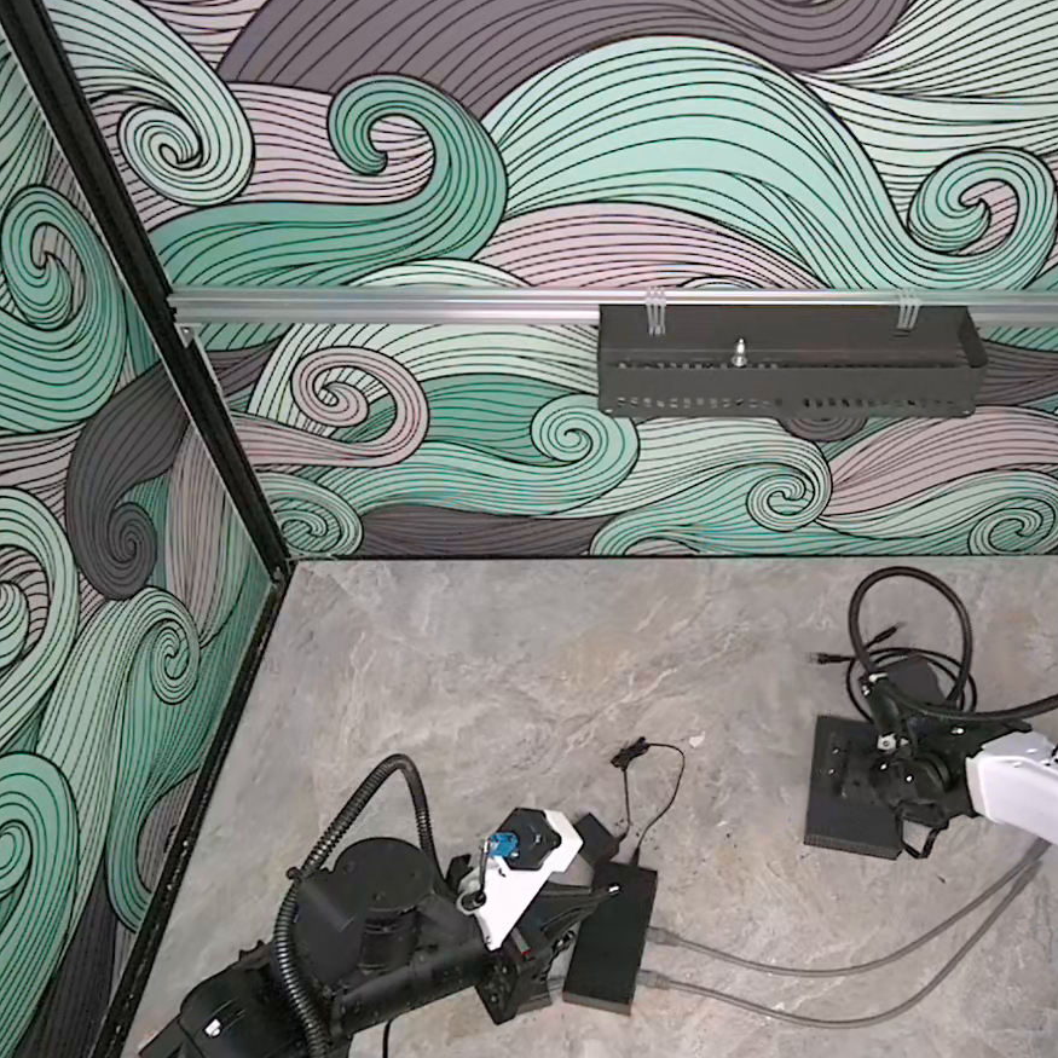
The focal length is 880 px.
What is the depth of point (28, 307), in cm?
79.5
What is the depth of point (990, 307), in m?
0.974
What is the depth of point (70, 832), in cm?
85.1
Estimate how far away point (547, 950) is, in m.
0.581
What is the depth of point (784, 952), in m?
0.889
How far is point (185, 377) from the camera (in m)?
1.029
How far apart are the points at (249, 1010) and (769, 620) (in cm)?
82.8
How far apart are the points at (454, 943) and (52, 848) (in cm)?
50.6
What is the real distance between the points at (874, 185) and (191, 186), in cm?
69.8
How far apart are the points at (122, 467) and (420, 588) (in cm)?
38.9
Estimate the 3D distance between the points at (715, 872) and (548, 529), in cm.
54.5
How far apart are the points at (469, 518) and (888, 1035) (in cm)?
84.0
